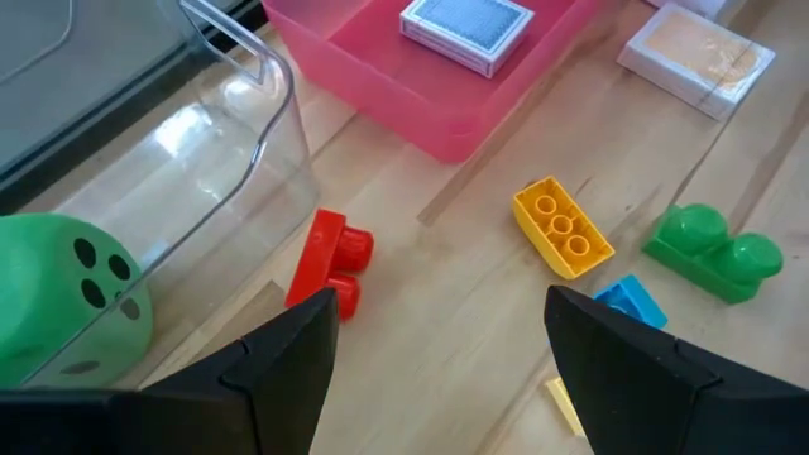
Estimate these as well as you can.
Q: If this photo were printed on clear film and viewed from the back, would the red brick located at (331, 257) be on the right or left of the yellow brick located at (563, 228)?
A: Right
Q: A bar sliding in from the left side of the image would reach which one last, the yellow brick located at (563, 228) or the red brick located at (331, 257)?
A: The yellow brick
